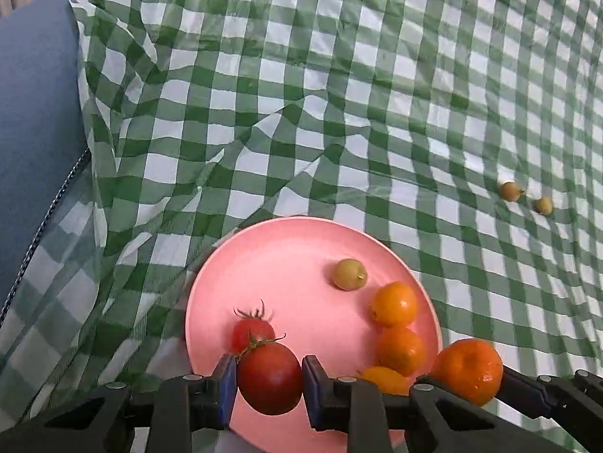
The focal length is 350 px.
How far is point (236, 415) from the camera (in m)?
0.21
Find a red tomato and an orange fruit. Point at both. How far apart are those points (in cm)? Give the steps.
Red tomato: pixel (271, 383), depth ≈ 13.3 cm
Orange fruit: pixel (470, 366), depth ≈ 14.8 cm
Offset across the image ≈ 9.8 cm
Depth offset = 14.8 - 13.3 = 1.5 cm
Distance = √(offset across the image² + depth offset²) = √(9.8² + 1.5²) = 9.9 cm
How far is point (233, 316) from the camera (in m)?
0.26
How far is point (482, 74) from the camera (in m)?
0.40
